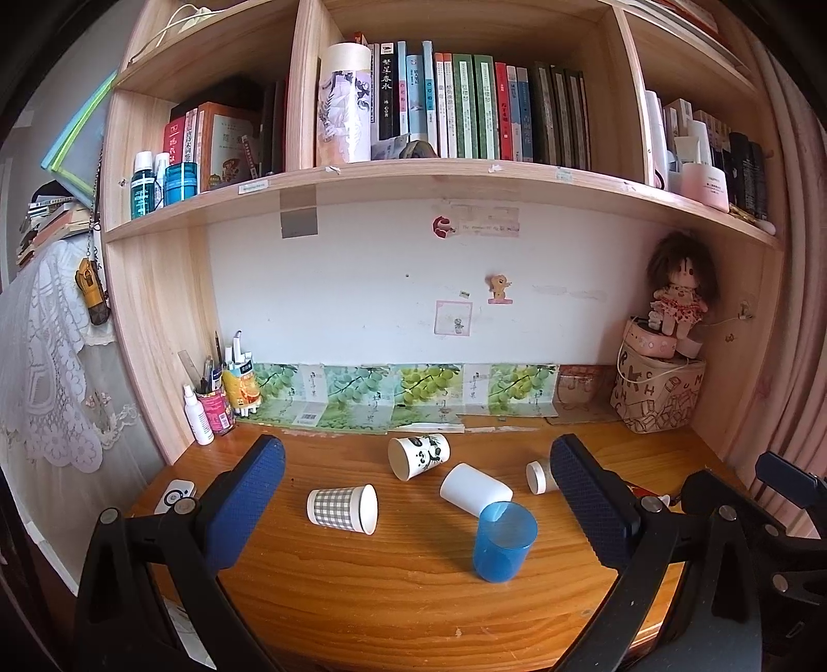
### Length of the printed cup at (412, 456) (longest side)? Measure in cm. Answer in JSON.
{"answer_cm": 10}

### In terms of distance to the camera, which is greater: the printed cup at (412, 456) or the translucent blue plastic cup at (506, 530)? Answer in JSON.
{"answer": "printed cup"}

### need distance the white cup at (469, 488) to the printed cup at (412, 456)
Measure in cm. Answer in JSON.
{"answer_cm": 10}

